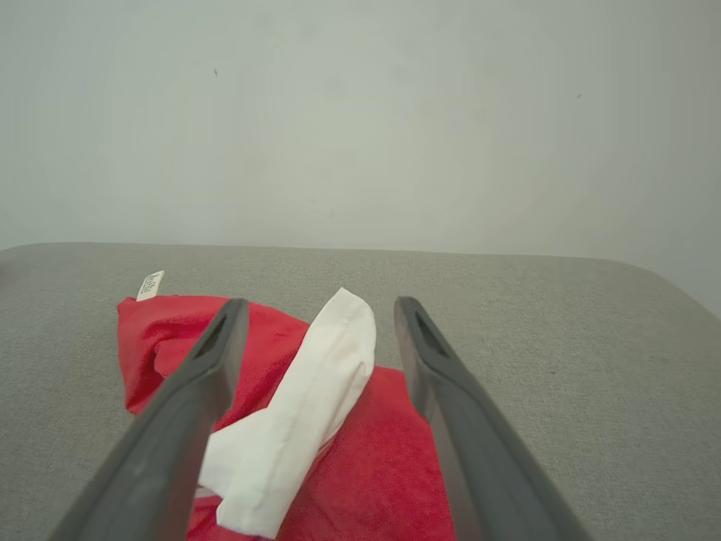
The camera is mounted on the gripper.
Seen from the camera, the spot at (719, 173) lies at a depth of 0.582 m.
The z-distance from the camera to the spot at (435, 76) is 0.566 m.
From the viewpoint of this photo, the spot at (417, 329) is 0.096 m away.
